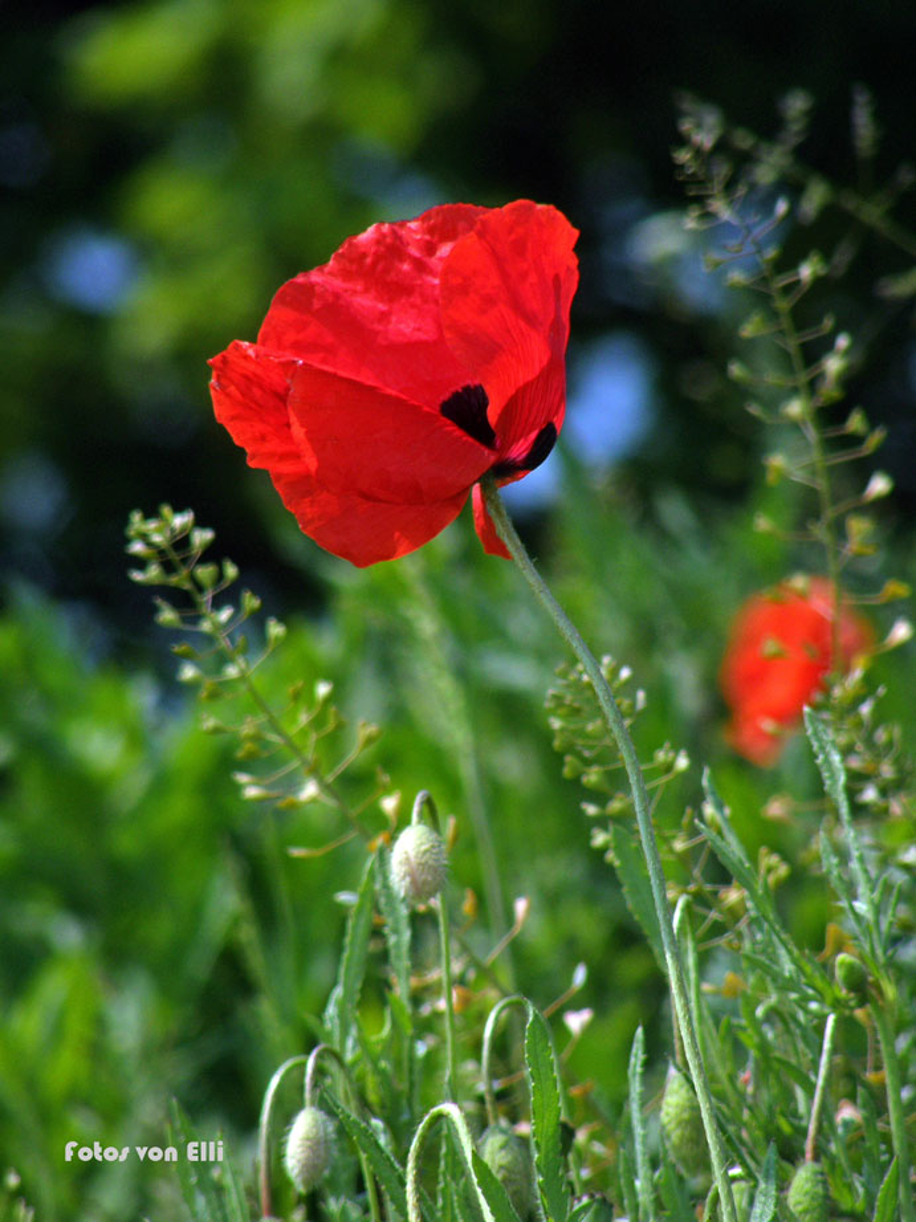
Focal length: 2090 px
Prompt: Before the grasp: does the red poppy flower at pixel x=408, y=375 fit within a 4 centimetres grip aperture?
Response: No.

Prompt: Estimate the actual length of the seed pod at pixel x=684, y=1125.
Response: Somewhere around 2.0 centimetres.

Prompt: Depth reading at the seed pod at pixel x=684, y=1125?
Response: Approximately 37.4 centimetres.

